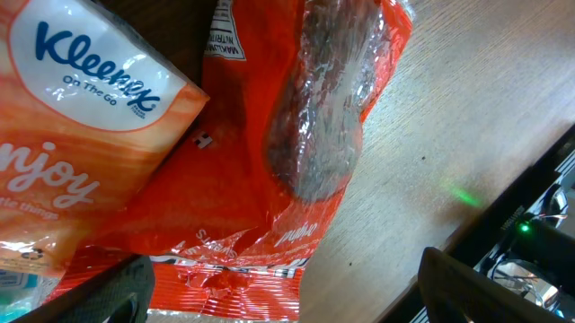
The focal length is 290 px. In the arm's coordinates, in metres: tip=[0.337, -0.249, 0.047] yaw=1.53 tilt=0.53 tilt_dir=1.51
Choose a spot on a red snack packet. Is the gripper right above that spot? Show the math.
Red snack packet: pixel (232, 210)
Spot straight below the gripper: (273, 249)
Offset right in the image ≈ -0.012 m
Offset up in the image ≈ 0.015 m
Image right, in the arm's axes = (cos(yaw), sin(yaw)) = (cos(1.53), sin(1.53)) = (0.041, 0.999)
Image up, in the arm's axes = (-sin(yaw), cos(yaw)) = (-0.999, 0.041)
Move = offset right × image right + offset up × image up = -0.012 × (0.041, 0.999) + 0.015 × (-0.999, 0.041) = (-0.015, -0.011) m
Target = tip + move = (0.337, -0.249) + (-0.015, -0.011) = (0.322, -0.260) m
Distance to move = √((-0.015)² + (-0.011)²) = 0.019 m
Lined up (within 0.02 m)? 0.019 < 0.02, so yes
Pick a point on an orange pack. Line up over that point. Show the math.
Orange pack: pixel (101, 106)
Spot straight below the gripper: (273, 249)
Offset right in the image ≈ -0.040 m
Offset up in the image ≈ 0.050 m
Image right, in the arm's axes = (cos(yaw), sin(yaw)) = (cos(1.53), sin(1.53)) = (0.041, 0.999)
Image up, in the arm's axes = (-sin(yaw), cos(yaw)) = (-0.999, 0.041)
Move = offset right × image right + offset up × image up = -0.040 × (0.041, 0.999) + 0.050 × (-0.999, 0.041) = (-0.052, -0.038) m
Target = tip + move = (0.337, -0.249) + (-0.052, -0.038) = (0.285, -0.287) m
Distance to move = √((-0.052)² + (-0.038)²) = 0.064 m
Lined up already (within 0.02 m)? 0.064 ≥ 0.02, so no
